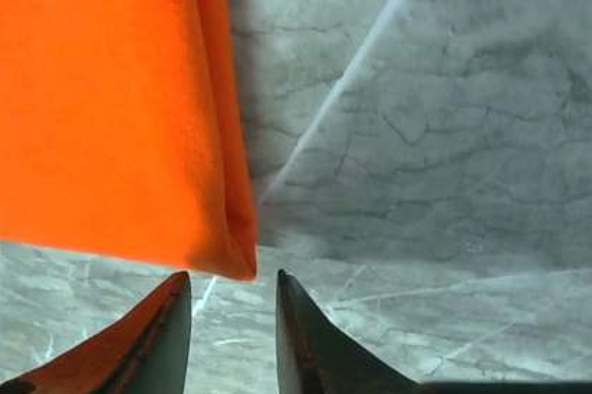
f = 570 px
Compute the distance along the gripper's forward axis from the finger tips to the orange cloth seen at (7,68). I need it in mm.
20mm
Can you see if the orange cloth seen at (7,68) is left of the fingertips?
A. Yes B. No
A
